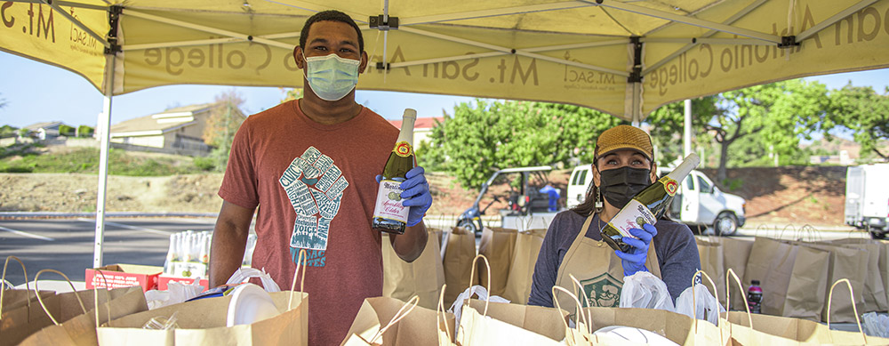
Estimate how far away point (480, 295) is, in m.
1.507
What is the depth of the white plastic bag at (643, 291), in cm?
162.0
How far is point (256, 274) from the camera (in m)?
1.412
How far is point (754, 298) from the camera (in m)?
4.373
